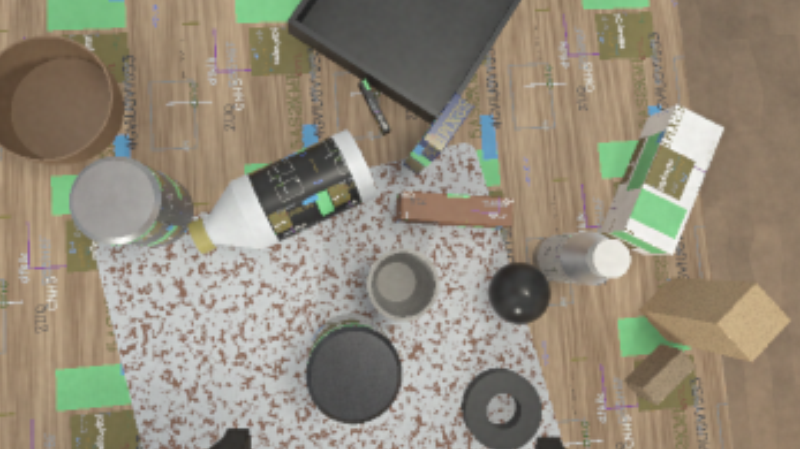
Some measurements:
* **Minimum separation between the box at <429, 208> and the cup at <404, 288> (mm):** 26
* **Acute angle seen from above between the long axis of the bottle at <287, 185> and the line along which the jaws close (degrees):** 27
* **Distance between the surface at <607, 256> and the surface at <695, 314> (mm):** 108
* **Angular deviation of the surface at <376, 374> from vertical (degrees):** 90
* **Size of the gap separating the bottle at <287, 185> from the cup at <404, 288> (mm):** 50
